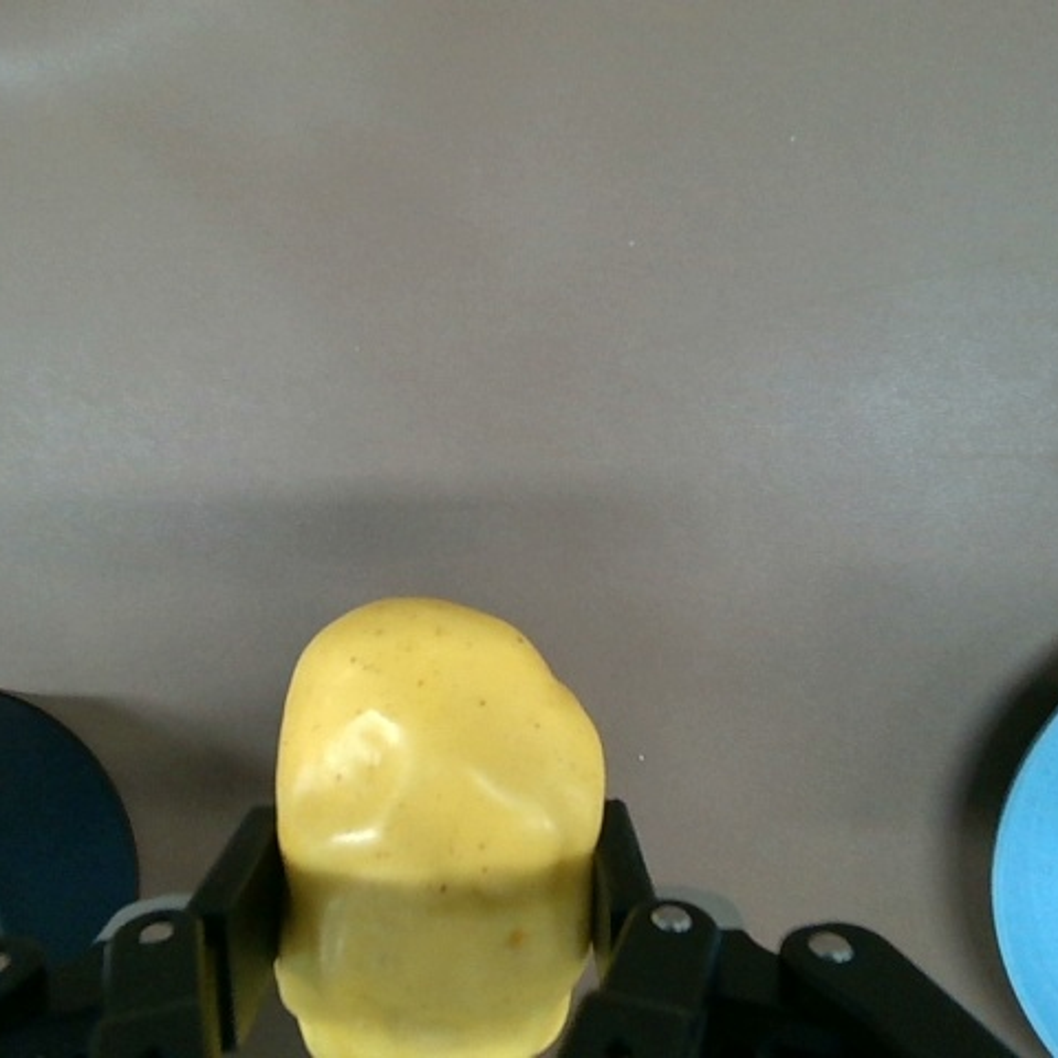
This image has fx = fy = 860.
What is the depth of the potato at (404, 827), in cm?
13.9
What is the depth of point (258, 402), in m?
0.34
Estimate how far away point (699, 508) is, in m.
0.31
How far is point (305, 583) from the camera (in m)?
0.34
